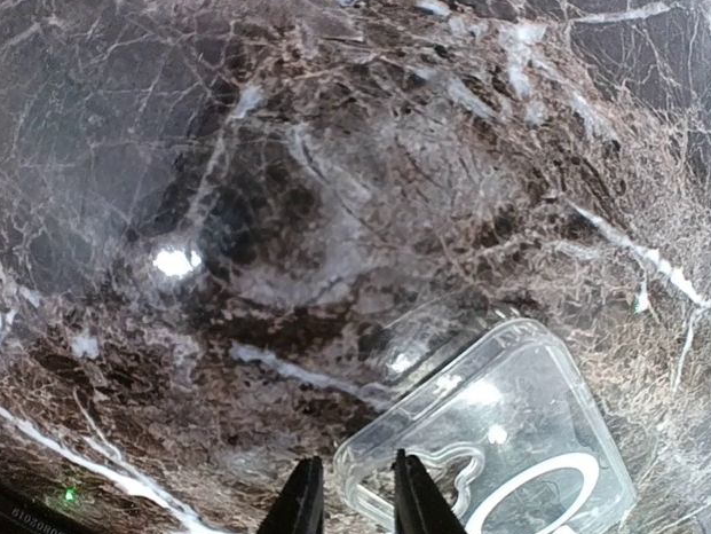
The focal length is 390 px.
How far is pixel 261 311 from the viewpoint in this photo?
0.087 m

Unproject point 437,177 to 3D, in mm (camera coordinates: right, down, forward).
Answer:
(18, -19, 83)

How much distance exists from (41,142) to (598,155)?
13.6 cm

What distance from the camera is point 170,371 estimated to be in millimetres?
88

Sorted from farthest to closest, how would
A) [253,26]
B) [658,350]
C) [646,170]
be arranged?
[658,350]
[646,170]
[253,26]

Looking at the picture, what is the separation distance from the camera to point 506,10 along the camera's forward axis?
7.3cm

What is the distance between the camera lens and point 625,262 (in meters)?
0.098

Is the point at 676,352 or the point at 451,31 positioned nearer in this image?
the point at 451,31

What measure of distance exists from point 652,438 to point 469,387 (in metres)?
0.119

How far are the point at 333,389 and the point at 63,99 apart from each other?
9.5 centimetres

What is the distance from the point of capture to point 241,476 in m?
0.102

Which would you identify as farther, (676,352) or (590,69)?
(676,352)

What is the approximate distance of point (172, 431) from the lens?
0.308 ft

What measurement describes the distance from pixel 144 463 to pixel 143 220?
74 mm

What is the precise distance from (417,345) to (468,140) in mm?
50

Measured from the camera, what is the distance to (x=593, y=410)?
0.116m

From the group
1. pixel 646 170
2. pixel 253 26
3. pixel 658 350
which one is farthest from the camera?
pixel 658 350

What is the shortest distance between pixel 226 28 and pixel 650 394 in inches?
7.25

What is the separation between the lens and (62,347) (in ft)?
0.269

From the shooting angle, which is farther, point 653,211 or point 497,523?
point 497,523

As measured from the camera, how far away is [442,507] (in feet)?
0.216

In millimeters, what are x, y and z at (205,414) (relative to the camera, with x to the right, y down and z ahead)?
(-39, 39, 93)

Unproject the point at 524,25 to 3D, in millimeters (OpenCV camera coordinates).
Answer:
(40, -56, 74)
